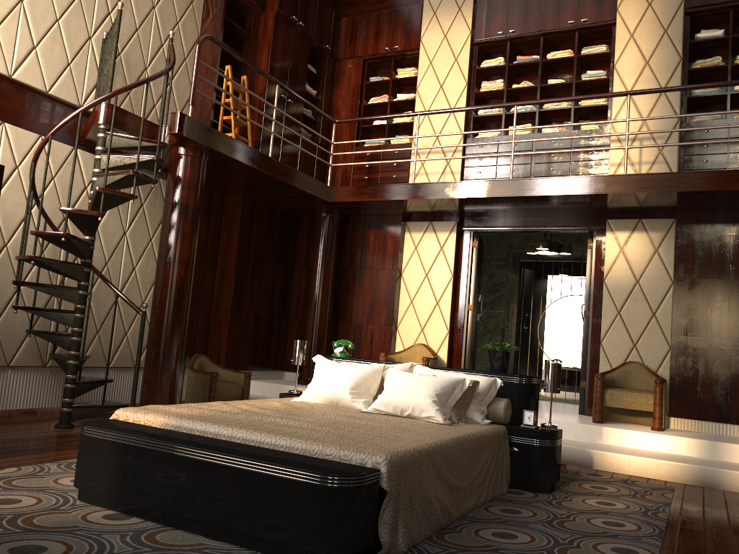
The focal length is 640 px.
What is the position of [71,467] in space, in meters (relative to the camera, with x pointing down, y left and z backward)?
(0.99, 1.56, -3.34)

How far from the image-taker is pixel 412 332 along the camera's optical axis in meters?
6.84

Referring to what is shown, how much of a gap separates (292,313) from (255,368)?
85 cm

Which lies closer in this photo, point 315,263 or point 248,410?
point 248,410

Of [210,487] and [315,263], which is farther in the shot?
[315,263]

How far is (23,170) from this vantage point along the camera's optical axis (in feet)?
15.7

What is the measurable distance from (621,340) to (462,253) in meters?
1.83

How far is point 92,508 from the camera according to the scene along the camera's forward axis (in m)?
2.63

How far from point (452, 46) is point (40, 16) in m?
4.11

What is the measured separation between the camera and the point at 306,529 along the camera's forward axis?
218 centimetres

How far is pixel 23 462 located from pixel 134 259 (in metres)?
2.63

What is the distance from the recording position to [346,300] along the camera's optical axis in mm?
7159

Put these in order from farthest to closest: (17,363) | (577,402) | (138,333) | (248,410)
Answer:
(577,402) > (138,333) > (17,363) > (248,410)

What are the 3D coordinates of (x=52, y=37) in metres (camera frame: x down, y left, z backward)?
(-1.86, 2.46, -4.96)

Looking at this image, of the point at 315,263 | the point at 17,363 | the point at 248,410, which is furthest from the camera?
the point at 315,263

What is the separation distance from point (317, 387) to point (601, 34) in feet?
16.3

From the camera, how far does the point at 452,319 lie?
673cm

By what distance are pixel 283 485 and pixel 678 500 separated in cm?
277

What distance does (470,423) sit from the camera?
12.0 feet

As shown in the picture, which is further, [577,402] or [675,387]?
[577,402]

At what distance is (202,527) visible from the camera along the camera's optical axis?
2.42m

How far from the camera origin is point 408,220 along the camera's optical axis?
708 centimetres

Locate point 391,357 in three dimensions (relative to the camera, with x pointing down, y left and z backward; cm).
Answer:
(83, -23, -658)
